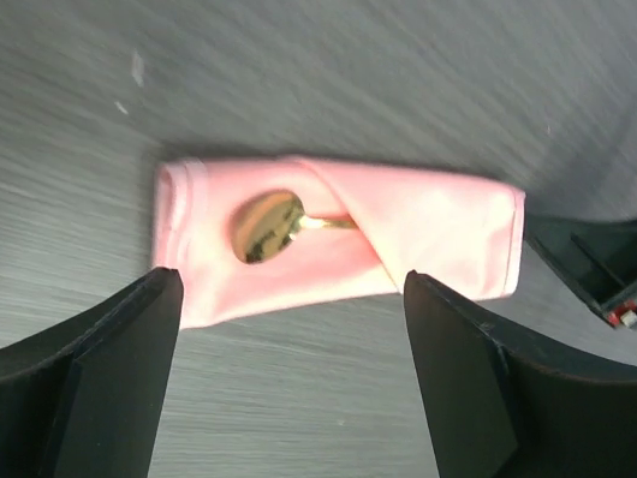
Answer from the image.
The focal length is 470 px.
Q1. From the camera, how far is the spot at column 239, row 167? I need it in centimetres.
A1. Approximately 21.3 cm.

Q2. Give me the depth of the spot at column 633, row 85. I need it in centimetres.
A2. Approximately 39.0 cm.

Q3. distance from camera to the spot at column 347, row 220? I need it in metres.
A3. Approximately 0.261 m.

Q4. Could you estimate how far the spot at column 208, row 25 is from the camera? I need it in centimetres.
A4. Approximately 19.9 cm.

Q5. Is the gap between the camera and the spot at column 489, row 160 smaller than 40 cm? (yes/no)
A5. Yes.

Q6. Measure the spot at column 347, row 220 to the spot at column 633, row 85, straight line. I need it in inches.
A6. Approximately 11.8 in.

